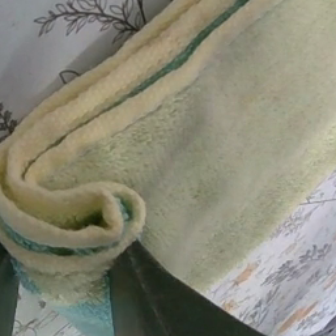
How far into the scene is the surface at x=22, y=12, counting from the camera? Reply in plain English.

102 mm.

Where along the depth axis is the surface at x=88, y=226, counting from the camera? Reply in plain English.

Somewhere near 129 mm.

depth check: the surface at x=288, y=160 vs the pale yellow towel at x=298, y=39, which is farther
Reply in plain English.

Looks like the surface at x=288, y=160.

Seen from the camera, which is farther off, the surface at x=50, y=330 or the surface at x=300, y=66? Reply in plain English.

Looks like the surface at x=50, y=330.

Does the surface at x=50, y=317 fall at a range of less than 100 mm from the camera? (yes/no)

no

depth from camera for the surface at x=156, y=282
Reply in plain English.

Around 102 mm.

